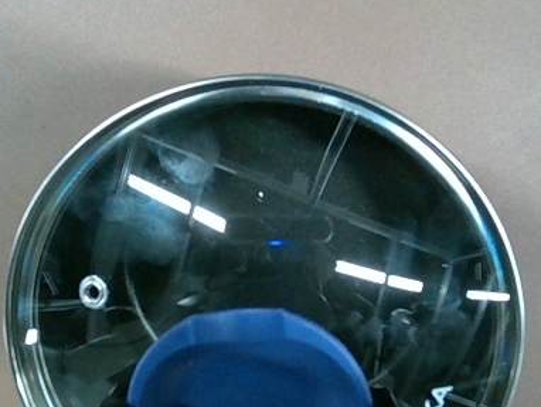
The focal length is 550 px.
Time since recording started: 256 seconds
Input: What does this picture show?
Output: It shows a close view from above of a round, shiny glass lid with a metal rim and a blue handle, on a plain brownish surface.
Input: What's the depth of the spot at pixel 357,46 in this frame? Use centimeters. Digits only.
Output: 24
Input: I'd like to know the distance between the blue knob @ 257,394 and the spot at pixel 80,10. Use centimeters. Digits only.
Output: 20
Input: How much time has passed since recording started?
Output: 256 seconds
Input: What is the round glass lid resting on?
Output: The glass lid is on a plain brownish surface.
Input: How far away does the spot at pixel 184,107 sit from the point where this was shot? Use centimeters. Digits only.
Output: 18
